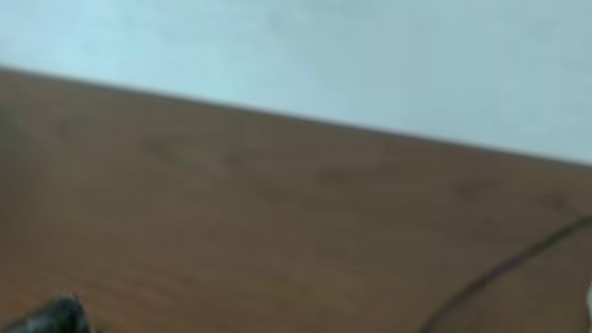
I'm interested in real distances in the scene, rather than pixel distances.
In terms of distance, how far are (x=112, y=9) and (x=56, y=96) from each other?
124 mm

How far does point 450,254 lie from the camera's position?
50.1 centimetres

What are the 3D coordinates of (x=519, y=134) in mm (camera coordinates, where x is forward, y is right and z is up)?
(625, 248, 36)

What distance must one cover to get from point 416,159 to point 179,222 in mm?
255

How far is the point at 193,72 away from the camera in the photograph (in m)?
0.708

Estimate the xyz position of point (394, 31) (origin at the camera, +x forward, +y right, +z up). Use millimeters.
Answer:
(604, 105, 143)

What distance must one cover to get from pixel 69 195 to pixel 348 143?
0.281 metres

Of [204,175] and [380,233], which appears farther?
[204,175]

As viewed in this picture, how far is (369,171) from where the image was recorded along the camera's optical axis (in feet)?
1.982

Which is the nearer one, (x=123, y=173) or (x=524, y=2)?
(x=524, y=2)

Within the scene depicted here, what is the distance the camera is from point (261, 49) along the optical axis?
66.4 cm

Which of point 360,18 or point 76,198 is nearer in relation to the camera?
point 76,198

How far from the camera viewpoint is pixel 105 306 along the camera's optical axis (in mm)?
456

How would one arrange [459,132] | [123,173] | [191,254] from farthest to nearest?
[459,132] → [123,173] → [191,254]

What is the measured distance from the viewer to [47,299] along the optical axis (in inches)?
18.25

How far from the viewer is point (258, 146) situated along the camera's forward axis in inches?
25.23

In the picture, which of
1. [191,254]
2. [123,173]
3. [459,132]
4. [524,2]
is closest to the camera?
[191,254]

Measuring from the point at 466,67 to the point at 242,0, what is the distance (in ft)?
0.839

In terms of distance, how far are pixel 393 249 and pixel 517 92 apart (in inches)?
9.18

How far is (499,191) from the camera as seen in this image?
575 millimetres

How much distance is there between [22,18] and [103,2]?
0.120 metres

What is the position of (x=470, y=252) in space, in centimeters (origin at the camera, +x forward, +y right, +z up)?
(50.3, 15.3, -7.5)

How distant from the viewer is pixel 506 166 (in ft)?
2.010
